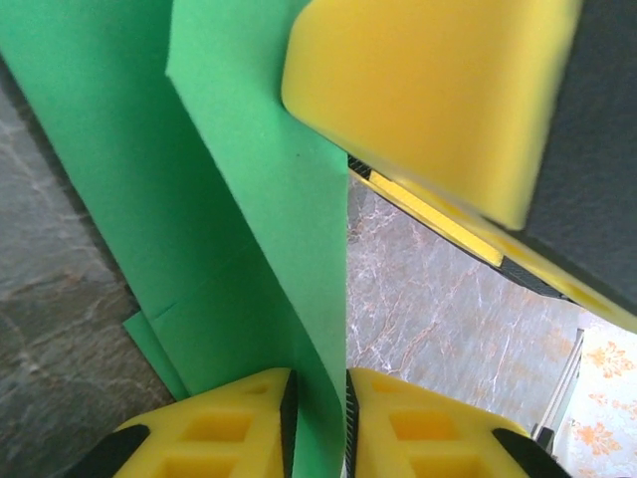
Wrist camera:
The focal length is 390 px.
1. which of point <74, 177> and point <324, 374> does the camera see from farther away
point <324, 374>
2. Find the distance between point <187, 426> and the camera. I need it in m. No need to be exact.
0.06
3. Need to know the nearer one: point <353, 360> or point <614, 240>.
point <614, 240>
4. Need depth of point <127, 361> from the camera. I need it in m. No need to be exact.
0.07
